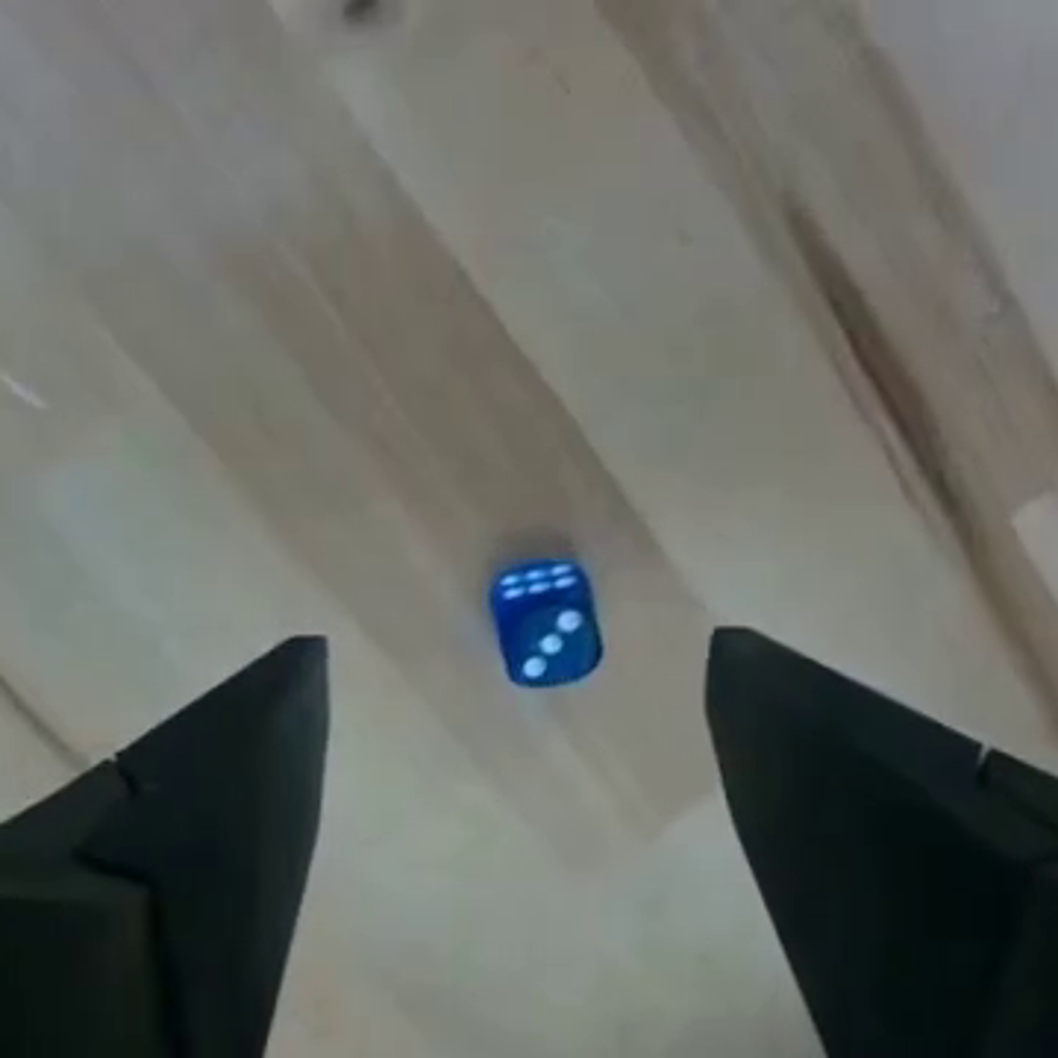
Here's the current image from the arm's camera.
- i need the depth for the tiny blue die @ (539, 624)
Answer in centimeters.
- 13.0cm
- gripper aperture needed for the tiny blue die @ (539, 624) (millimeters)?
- 14mm
